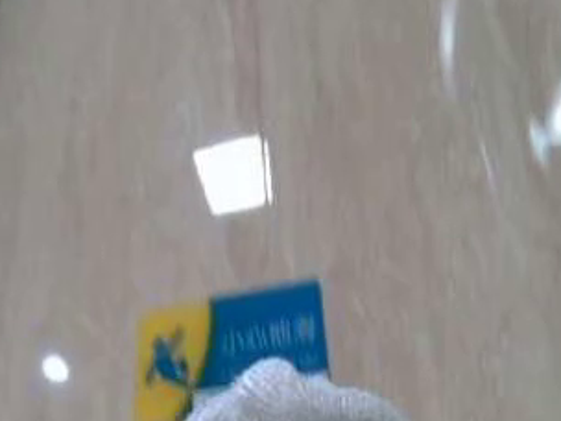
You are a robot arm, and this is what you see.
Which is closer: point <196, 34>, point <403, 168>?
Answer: point <403, 168>
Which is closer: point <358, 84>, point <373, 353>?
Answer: point <373, 353>
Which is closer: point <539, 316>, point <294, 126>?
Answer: point <539, 316>
